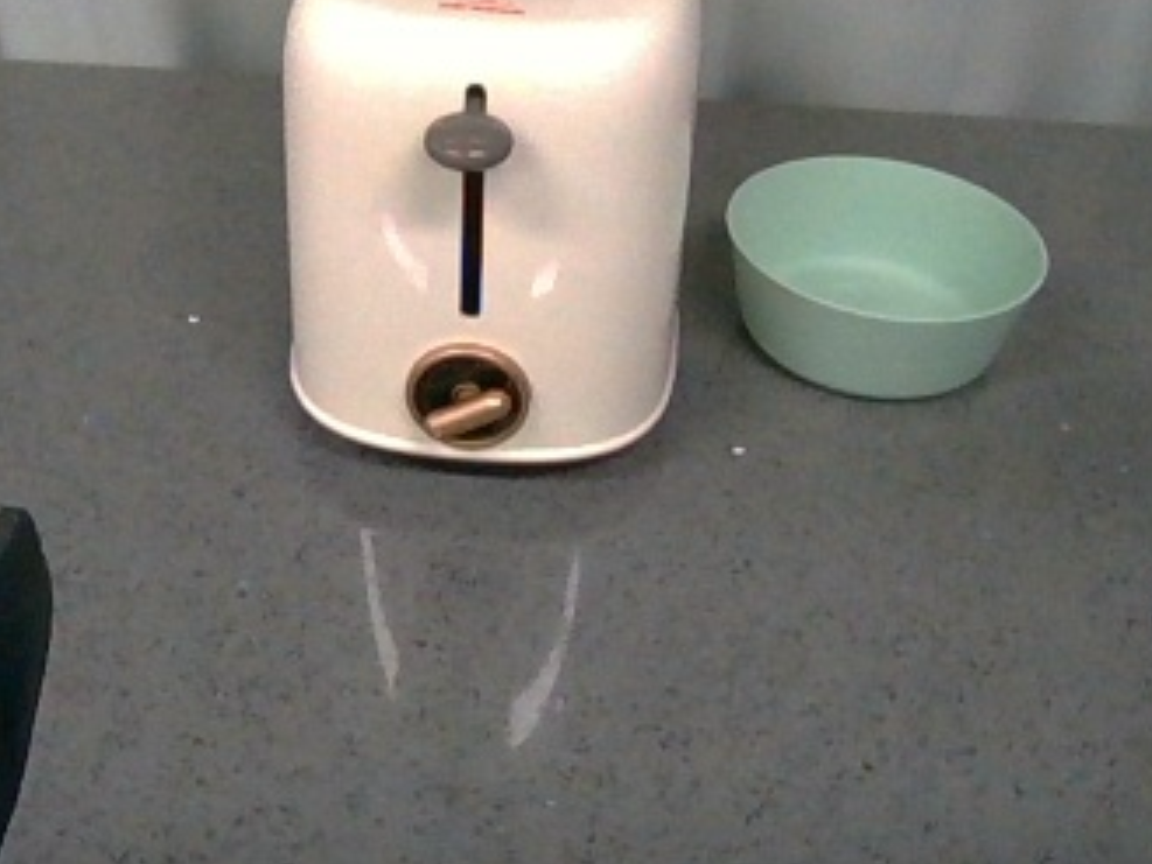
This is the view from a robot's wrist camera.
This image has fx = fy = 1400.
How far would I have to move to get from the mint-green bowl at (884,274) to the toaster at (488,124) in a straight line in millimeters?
262 millimeters

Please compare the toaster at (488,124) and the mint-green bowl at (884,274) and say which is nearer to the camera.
The toaster

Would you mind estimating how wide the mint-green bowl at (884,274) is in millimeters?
114 millimeters

